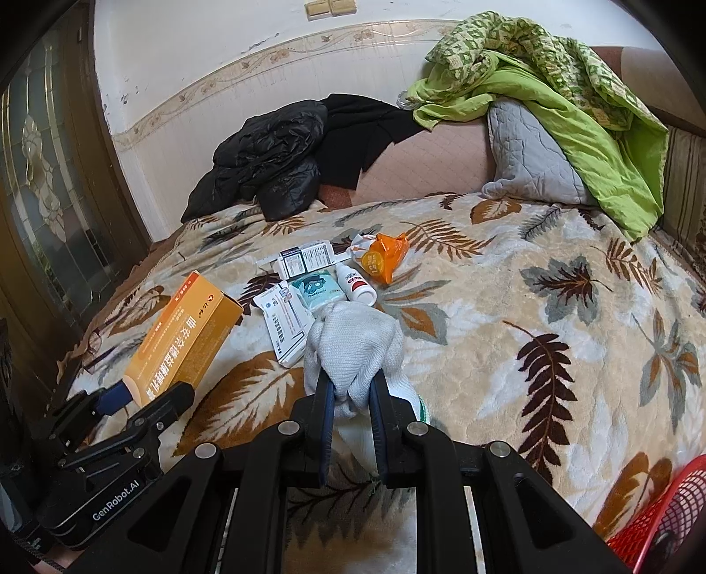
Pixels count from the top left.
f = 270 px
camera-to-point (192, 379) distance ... 156 mm
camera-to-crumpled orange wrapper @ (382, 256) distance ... 320 mm
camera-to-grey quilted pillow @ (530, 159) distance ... 426 mm
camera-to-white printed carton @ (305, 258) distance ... 391 mm
